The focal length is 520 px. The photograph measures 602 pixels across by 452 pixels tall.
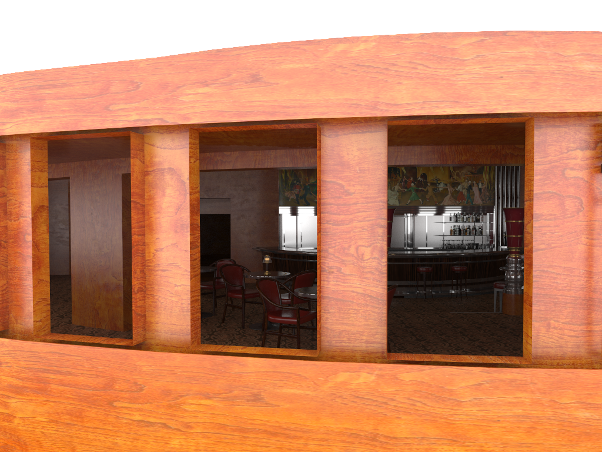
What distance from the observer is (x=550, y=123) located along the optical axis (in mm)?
3165

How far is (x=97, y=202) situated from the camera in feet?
22.8

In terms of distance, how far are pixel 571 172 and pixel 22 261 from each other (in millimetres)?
3909

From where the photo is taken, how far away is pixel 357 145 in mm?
3307

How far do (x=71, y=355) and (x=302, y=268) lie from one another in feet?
32.1

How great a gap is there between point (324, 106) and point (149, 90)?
1.16 meters

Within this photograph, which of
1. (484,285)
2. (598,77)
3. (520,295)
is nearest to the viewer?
(598,77)

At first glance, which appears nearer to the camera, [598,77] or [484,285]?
[598,77]

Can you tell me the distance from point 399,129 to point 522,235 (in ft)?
13.9

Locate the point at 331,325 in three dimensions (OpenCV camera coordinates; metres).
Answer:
(0.20, 0.59, 3.37)

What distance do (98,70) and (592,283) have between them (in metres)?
3.42

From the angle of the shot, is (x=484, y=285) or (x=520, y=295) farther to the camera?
(x=484, y=285)

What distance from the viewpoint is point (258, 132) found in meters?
4.75

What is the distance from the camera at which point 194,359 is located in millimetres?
3340

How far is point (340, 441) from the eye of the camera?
3.16 metres

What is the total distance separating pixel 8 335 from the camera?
4064 mm

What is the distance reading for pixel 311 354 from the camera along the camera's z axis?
329 centimetres

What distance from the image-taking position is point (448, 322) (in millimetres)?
7358

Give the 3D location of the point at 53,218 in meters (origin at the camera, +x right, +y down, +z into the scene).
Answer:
(-6.47, -0.38, 13.61)

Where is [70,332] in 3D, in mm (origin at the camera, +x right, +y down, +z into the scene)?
(-2986, 1283, 6764)

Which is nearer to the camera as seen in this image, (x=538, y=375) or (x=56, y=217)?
(x=538, y=375)

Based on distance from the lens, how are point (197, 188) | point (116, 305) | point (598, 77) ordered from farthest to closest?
point (116, 305), point (197, 188), point (598, 77)

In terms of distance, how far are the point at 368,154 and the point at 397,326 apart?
14.0ft
